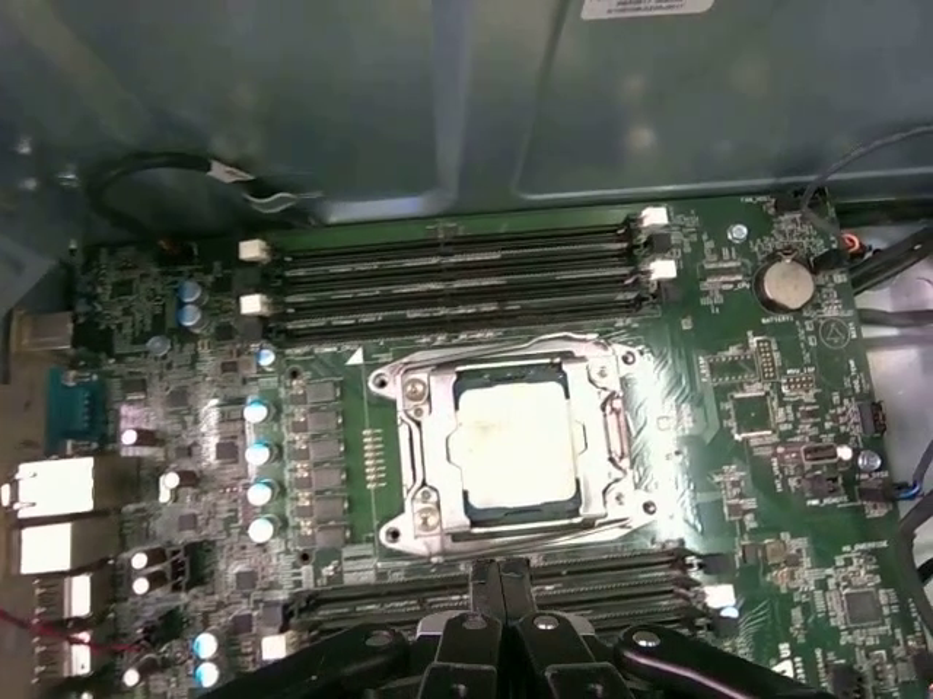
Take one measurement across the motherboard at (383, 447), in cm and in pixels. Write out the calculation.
Actual span ≈ 30.8 cm
Edge pixels: (48, 448), (882, 446)
Span in pixels = √((882 − 48)² + (448 − 446)²) = 834 px
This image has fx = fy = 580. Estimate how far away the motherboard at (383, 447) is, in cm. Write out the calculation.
Distance from the camera = focal length × actual span ÷ span in pixels = 580 × 30.8 ÷ 834 = 21.4 cm
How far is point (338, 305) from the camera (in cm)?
22.0
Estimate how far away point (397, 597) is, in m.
0.205
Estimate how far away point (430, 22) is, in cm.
12.9
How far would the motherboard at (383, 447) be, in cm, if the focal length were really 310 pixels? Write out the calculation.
Distance from the camera = focal length × actual span ÷ span in pixels = 310 × 30.8 ÷ 834 = 11.4 cm
